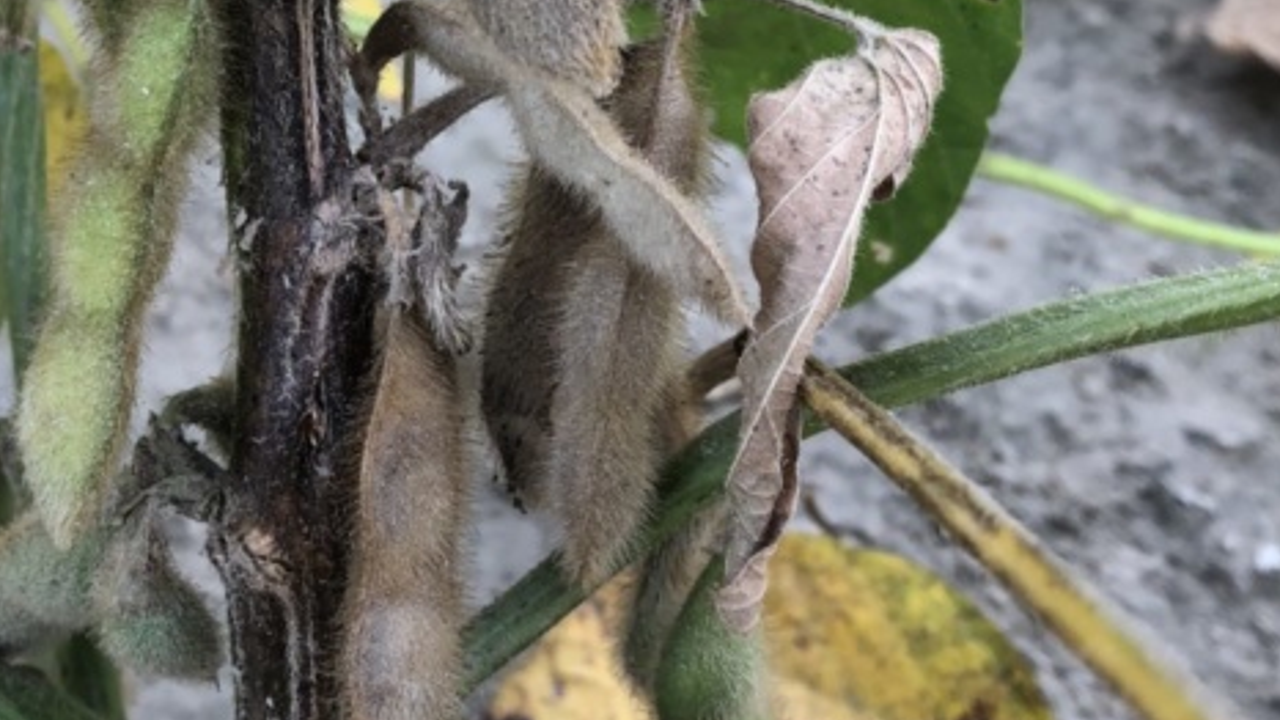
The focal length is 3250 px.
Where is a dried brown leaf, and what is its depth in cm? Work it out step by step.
Pixel: (814, 245)
Edges: (729, 572), (869, 39)
Size in the image = √((869 − 729)² + (572 − 39)²) = 551 px
Physical size ≈ 3.8 cm
Distance = focal length × physical size / size in the image = 3250 × 3.8 / 551 = 22.4 cm
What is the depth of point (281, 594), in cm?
23.9
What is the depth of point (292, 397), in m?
0.234
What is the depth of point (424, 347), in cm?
23.3
